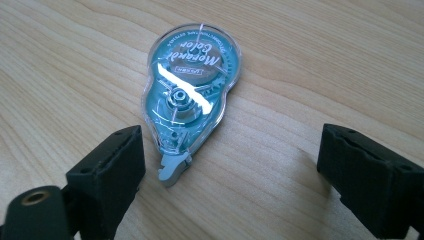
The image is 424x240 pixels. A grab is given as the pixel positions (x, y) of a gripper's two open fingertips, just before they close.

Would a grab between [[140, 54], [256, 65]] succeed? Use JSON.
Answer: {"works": true}

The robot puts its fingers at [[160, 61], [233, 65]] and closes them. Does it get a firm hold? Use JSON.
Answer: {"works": false, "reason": "too_narrow"}

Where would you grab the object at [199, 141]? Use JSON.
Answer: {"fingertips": [[117, 88], [272, 82]]}

